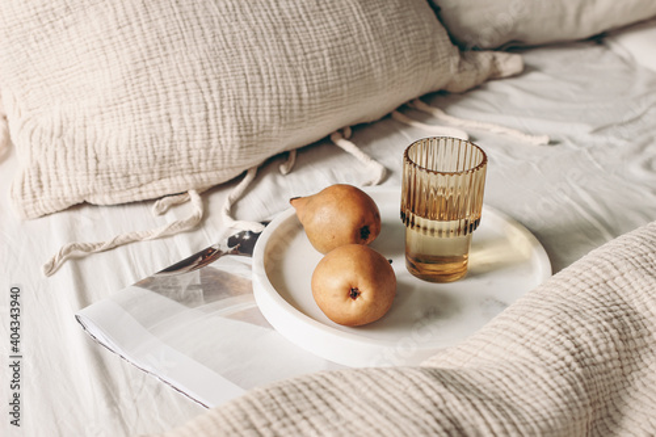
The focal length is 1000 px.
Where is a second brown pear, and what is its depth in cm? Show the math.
Location: (337, 217)
Opposite edges: (297, 214), (379, 219)
Size in the image = √((379 − 297)² + (219 − 214)²) = 82 px
Real size ≈ 7.4 cm
Depth = focal length × real size ÷ size in the image = 1000 × 7.4 ÷ 82 = 90.2 cm
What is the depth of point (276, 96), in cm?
103.8
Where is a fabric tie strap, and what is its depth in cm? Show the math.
Location: (127, 236)
Opposite edges: (42, 268), (202, 211)
Size in the image = √((202 − 42)² + (268 − 211)²) = 170 px
Real size ≈ 16.3 cm
Depth = focal length × real size ÷ size in the image = 1000 × 16.3 ÷ 170 = 95.9 cm
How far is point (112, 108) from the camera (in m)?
1.003
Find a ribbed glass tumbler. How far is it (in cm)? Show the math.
Location: (441, 205)
Opposite edges: (434, 281), (448, 138)
Size in the image = √((448 − 434)² + (281 − 138)²) = 144 px
Real size ≈ 12.6 cm
Depth = focal length × real size ÷ size in the image = 1000 × 12.6 ÷ 144 = 87.5 cm
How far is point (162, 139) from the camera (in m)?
1.009
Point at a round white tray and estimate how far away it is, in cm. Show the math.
Location: (413, 299)
Opposite edges: (256, 299), (550, 273)
Size in the image = √((550 − 256)² + (299 − 273)²) = 295 px
Real size ≈ 25.8 cm
Depth = focal length × real size ÷ size in the image = 1000 × 25.8 ÷ 295 = 87.5 cm
